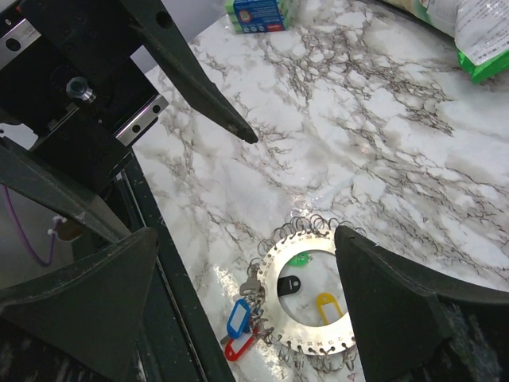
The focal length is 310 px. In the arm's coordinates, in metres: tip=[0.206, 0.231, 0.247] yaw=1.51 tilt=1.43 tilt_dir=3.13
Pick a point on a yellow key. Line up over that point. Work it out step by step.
Yellow key: at (328, 305)
Spot straight below the gripper: (321, 316)
Gap right in the image ≈ 0.008 m
Gap up in the image ≈ 0.011 m
Image right, in the arm's axes = (cos(yaw), sin(yaw)) = (cos(1.51), sin(1.51)) = (0.061, 0.998)
Image up, in the arm's axes = (-sin(yaw), cos(yaw)) = (-0.998, 0.061)
Move = gap right × image right + gap up × image up = 0.008 × (0.061, 0.998) + 0.011 × (-0.998, 0.061) = (-0.010, 0.009) m
Target = tip + move = (0.206, 0.231) + (-0.010, 0.009) = (0.196, 0.240) m
Distance to move = √((-0.010)² + 0.009²) = 0.013 m
Already lined up (within 0.02 m)? 0.013 < 0.02, so yes
